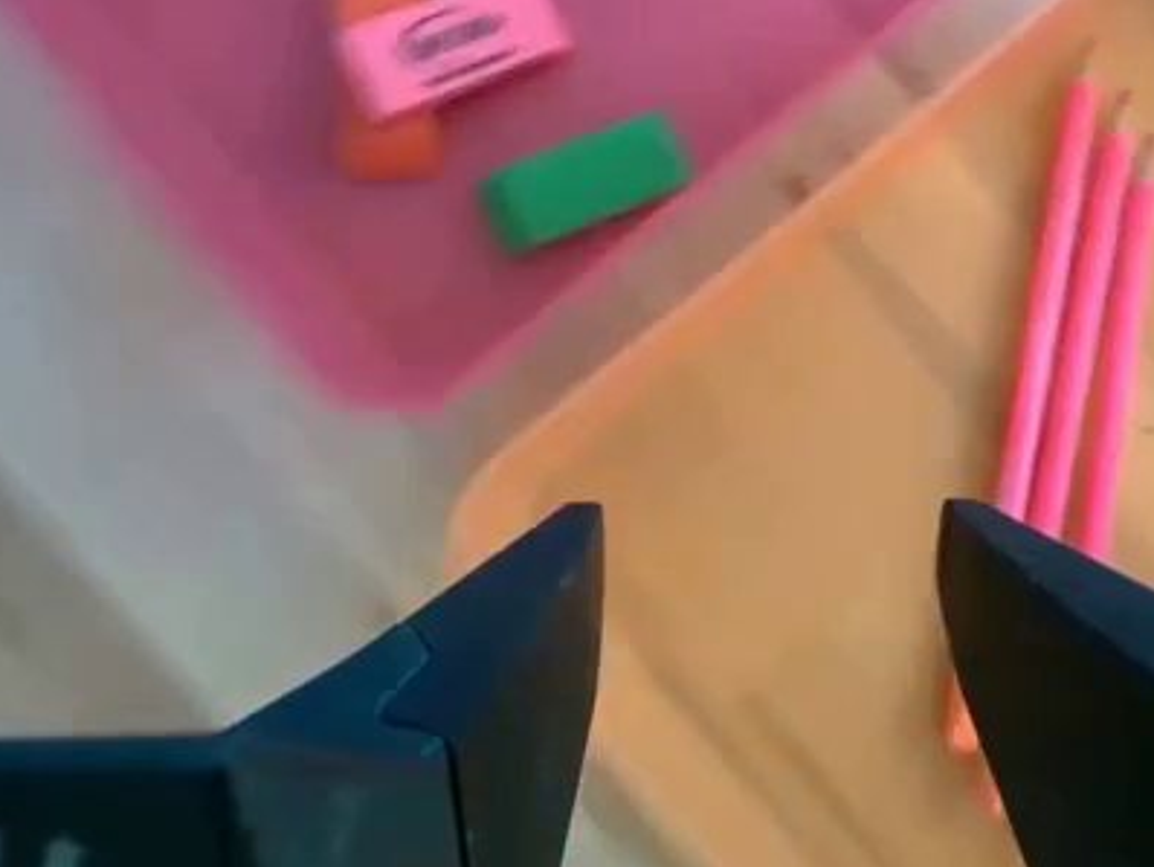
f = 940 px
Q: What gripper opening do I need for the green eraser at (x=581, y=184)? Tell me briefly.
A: Just about 20mm.
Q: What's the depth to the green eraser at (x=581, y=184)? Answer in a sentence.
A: It's roughly 224mm from the lens.
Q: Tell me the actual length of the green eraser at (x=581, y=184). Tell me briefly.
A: Around 49mm, longest side.
